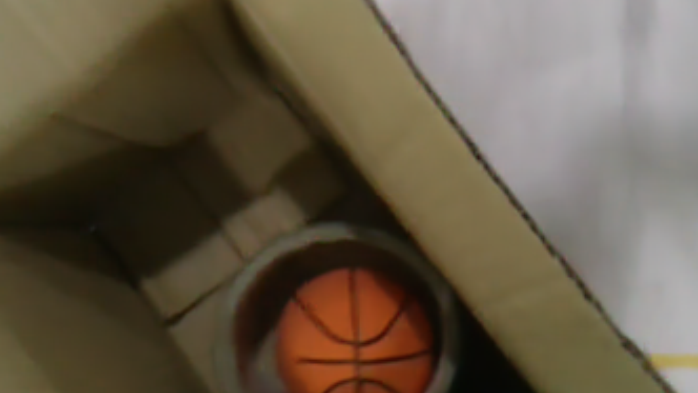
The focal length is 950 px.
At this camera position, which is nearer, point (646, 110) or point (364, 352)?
point (364, 352)

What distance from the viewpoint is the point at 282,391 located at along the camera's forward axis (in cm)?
34.4

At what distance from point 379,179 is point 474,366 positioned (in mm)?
113

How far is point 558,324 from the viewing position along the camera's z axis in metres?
0.215

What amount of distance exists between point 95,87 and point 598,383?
152mm

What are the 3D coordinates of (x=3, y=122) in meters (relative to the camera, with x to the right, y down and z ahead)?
(-0.090, -0.019, 0.251)

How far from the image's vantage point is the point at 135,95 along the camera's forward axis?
0.288 metres

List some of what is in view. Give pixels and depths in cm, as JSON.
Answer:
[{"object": "round cup", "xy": [253, 335], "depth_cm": 34.5}]

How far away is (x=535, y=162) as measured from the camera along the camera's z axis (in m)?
0.387

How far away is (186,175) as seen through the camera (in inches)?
15.08

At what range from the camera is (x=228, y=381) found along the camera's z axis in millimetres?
332

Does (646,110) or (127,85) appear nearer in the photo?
(127,85)

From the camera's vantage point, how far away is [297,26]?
0.234 meters

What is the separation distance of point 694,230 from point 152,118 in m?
0.218

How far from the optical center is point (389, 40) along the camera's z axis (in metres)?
0.203

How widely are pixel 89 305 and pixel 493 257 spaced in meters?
0.157

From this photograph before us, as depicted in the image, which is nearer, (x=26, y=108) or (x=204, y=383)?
(x=26, y=108)

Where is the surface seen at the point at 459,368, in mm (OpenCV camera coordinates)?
(38, 60, 329)
